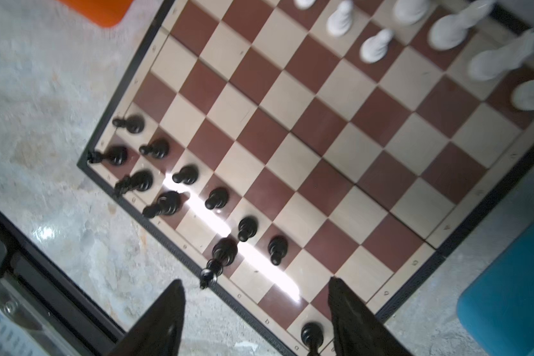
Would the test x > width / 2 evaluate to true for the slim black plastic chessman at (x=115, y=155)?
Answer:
No.
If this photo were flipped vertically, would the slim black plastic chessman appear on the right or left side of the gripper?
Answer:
Left.
